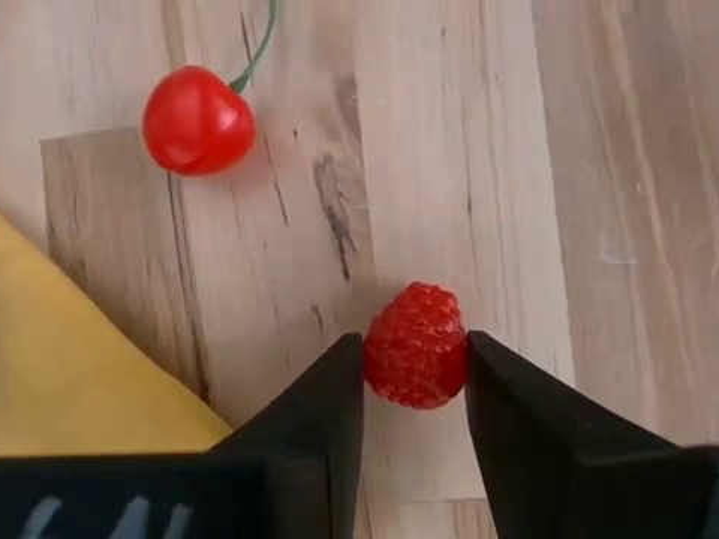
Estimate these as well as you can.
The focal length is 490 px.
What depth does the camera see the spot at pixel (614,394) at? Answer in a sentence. The z-distance from the camera to the spot at pixel (614,394) is 11.1cm.
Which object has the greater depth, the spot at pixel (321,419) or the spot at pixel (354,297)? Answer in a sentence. Checking the spot at pixel (321,419) against the spot at pixel (354,297), the farther from the camera turns out to be the spot at pixel (354,297).
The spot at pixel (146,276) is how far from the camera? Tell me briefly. The depth of the spot at pixel (146,276) is 12.9cm.
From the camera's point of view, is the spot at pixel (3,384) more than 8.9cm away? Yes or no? Yes.
